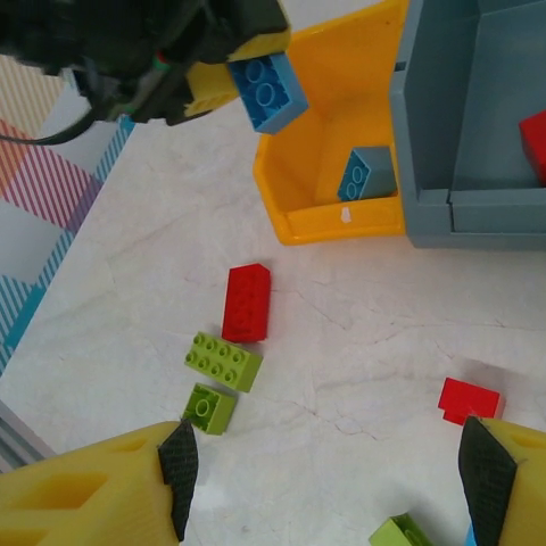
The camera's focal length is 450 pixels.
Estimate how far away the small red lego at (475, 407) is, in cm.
24.3
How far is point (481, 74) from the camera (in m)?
0.368
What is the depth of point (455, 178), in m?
0.346
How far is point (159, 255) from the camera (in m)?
0.484
